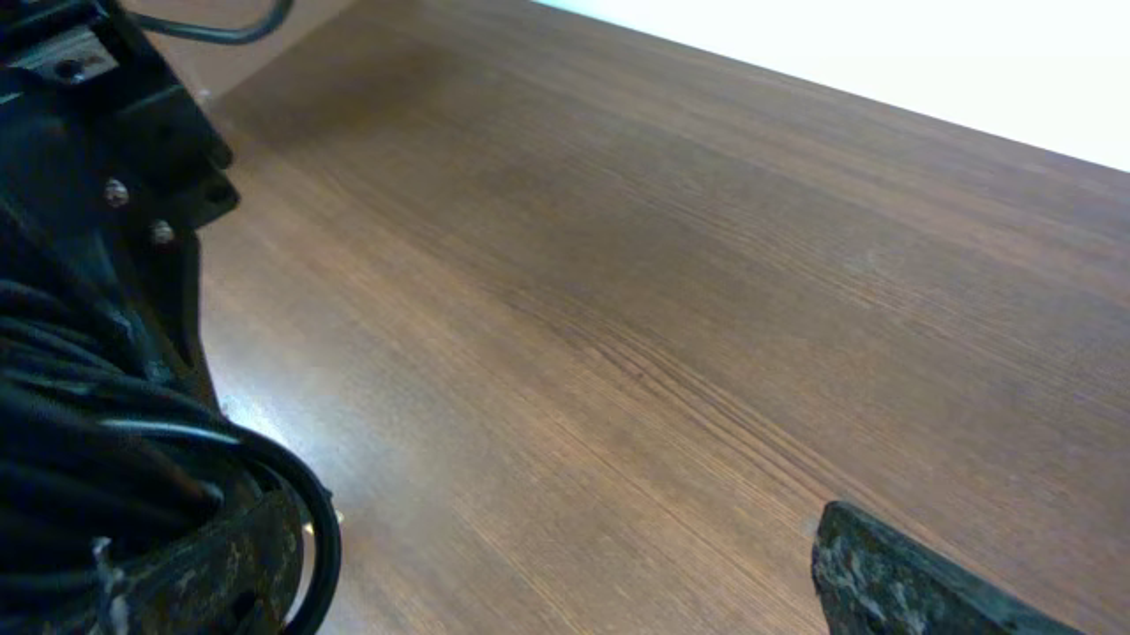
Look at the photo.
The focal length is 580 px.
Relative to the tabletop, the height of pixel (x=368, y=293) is 0.0cm.
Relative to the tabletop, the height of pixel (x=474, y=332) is 0.0cm.
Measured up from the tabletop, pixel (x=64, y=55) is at 38.0cm.
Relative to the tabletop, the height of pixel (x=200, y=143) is 34.2cm.
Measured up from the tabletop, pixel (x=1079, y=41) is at 10.2cm.
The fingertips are 34.1cm off the tabletop.
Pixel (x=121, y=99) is 36.4cm above the tabletop.
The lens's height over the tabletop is 43.8cm.
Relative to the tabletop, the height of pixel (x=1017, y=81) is 5.8cm.
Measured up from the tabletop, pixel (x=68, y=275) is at 35.8cm.
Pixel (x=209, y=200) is 32.7cm above the tabletop.
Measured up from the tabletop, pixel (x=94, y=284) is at 35.3cm.
